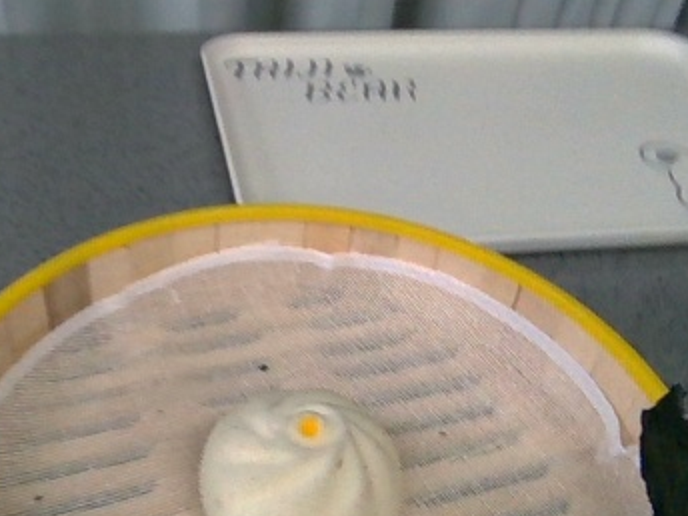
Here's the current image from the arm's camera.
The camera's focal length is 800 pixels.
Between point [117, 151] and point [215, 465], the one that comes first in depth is point [215, 465].
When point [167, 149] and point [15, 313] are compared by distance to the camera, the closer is point [15, 313].
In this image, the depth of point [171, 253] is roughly 29.0 centimeters.
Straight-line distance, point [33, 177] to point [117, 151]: 5.5 centimeters.
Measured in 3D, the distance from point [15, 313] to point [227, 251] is 8.6 centimeters.
